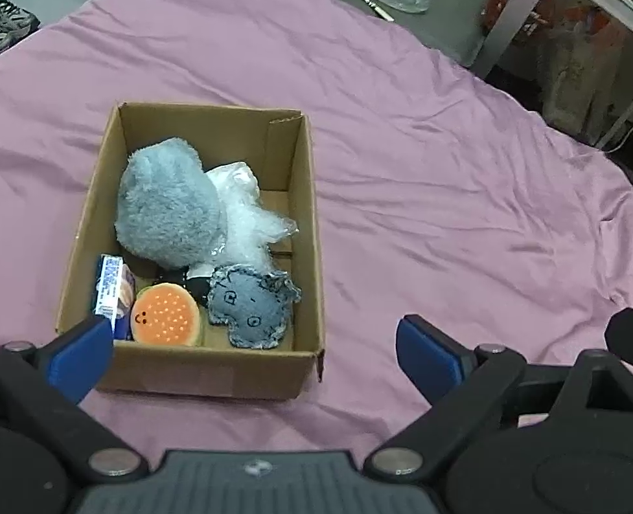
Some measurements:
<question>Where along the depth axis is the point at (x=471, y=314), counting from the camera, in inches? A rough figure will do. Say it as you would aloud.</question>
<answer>seventeen inches</answer>
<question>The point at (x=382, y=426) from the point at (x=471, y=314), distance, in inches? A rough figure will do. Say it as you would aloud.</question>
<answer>six inches</answer>
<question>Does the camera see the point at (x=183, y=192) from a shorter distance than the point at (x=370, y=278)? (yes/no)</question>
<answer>yes</answer>
